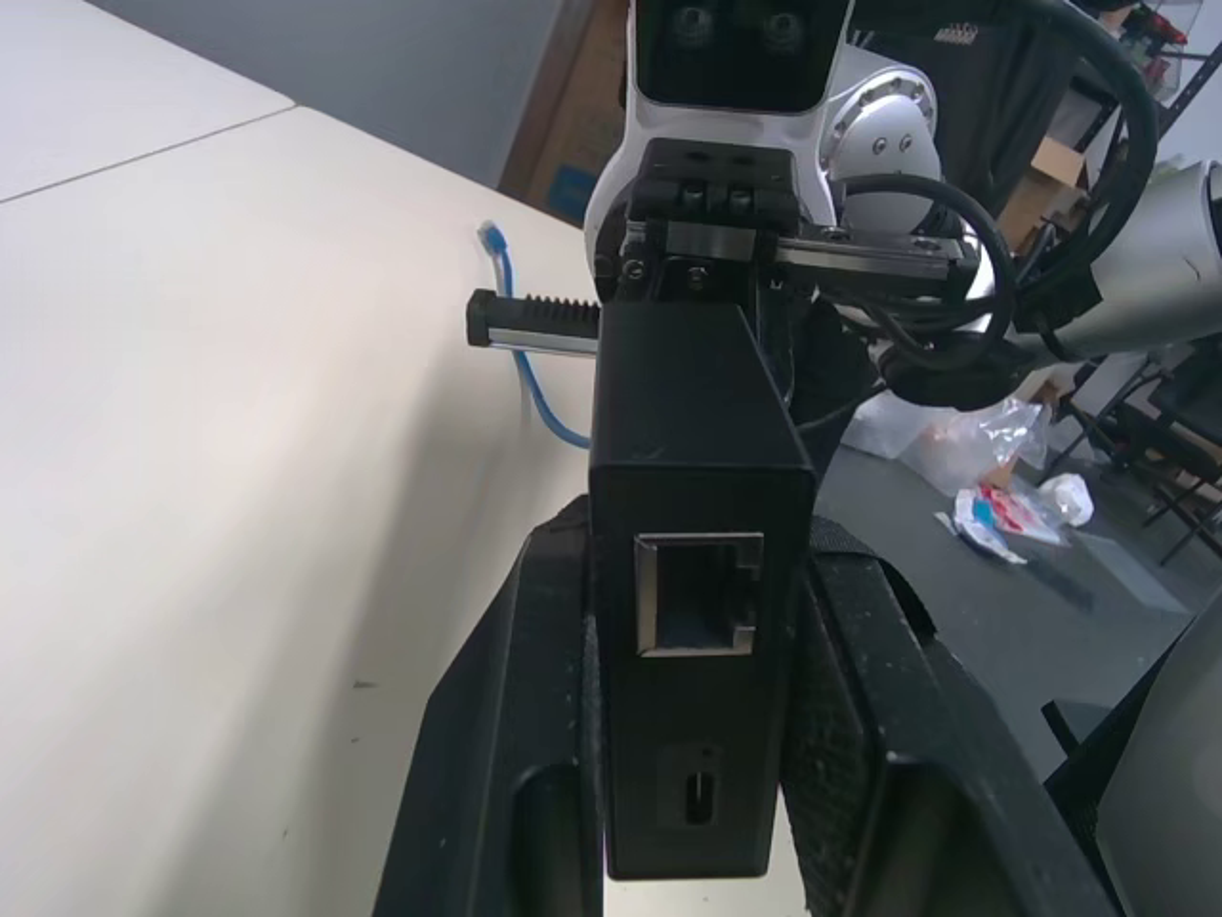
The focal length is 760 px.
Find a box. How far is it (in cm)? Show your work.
Position in the image: (692, 575)
Edge pixels: (594, 589), (791, 589)
Apparent span = 791 - 594 = 197 px
Actual span ≈ 1.9 cm
Depth = focal length * actual span / apparent span = 760 * 1.9 / 197 = 7.3 cm
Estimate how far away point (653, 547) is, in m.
0.071
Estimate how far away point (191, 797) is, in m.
0.169
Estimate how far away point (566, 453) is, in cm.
33.8
